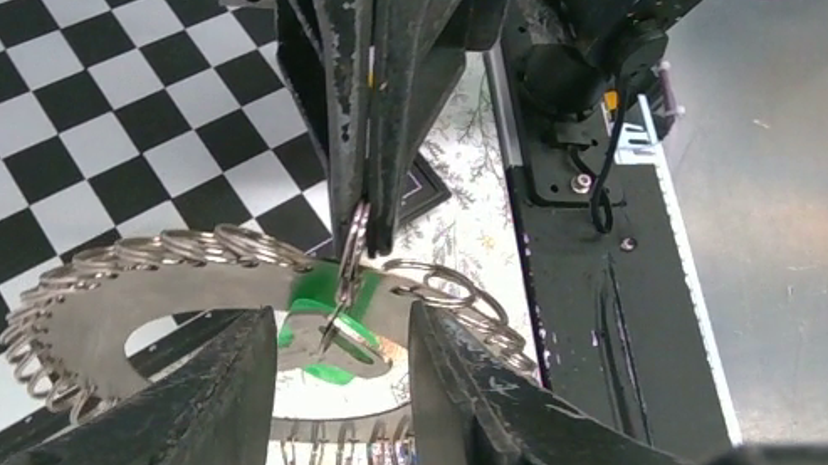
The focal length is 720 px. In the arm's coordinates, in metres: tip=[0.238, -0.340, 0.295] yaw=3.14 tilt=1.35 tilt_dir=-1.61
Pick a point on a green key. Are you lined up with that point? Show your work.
Green key: at (309, 321)
Spot straight below the gripper: (327, 344)
Gap right in the image ≈ -0.005 m
Gap up in the image ≈ 0.004 m
Image right, in the arm's axes = (cos(yaw), sin(yaw)) = (cos(3.14), sin(3.14)) = (-1.000, 0.002)
Image up, in the arm's axes = (-sin(yaw), cos(yaw)) = (-0.002, -1.000)
Move = gap right * image right + gap up * image up = -0.005 * (-1.000, 0.002) + 0.004 * (-0.002, -1.000) = (0.005, -0.004) m
Target = tip + move = (0.238, -0.340) + (0.005, -0.004) = (0.243, -0.344) m
Length of the move = sqrt(0.005^2 + (-0.004)^2) = 0.006 m
Lined up (within 0.02 m)? 0.006 < 0.02, so yes
